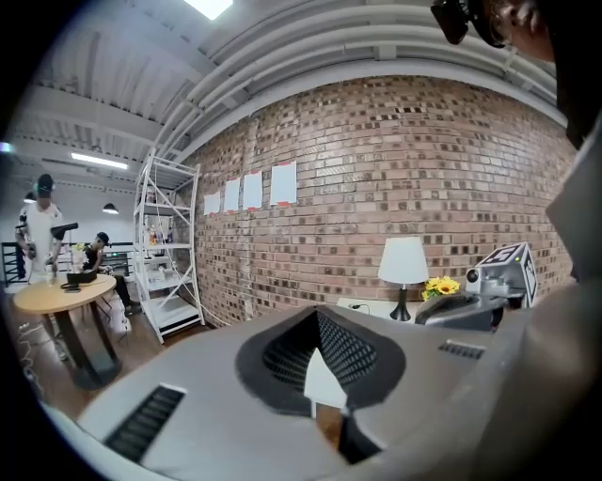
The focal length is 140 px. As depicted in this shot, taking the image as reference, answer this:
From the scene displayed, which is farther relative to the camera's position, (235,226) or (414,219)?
(235,226)

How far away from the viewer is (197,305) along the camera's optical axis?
1333 millimetres

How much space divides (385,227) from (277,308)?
2.919 feet

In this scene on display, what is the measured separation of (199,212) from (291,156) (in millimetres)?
1230

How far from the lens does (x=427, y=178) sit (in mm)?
617

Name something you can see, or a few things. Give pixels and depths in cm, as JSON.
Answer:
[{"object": "lamp", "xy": [402, 264], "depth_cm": 47.1}]

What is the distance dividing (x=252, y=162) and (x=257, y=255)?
0.759m

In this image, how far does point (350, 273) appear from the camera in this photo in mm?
775

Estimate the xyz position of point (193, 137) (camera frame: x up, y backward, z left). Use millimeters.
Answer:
(1584, -1614, 1887)

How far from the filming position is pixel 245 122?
1128 mm

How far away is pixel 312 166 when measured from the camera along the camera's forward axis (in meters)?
0.862

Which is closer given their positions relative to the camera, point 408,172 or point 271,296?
point 408,172

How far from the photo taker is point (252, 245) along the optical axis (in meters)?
1.037

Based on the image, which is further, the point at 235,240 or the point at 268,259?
the point at 235,240

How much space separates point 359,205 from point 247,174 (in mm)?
922

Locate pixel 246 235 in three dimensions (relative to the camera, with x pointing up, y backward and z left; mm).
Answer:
(5, -1061, 503)

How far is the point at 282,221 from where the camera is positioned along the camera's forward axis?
3.084ft

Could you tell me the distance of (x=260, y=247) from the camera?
1009 millimetres
